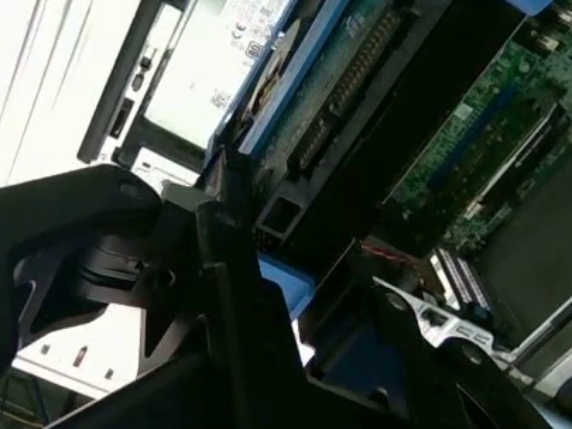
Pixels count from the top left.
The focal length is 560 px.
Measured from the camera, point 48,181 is 9.6 centimetres away.
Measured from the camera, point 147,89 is 31.9 centimetres away.
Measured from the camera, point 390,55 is 11.6 centimetres away.
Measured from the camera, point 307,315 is 13.5 centimetres away.
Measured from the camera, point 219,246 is 10.2 centimetres away.
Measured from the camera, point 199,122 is 33.7 centimetres away.
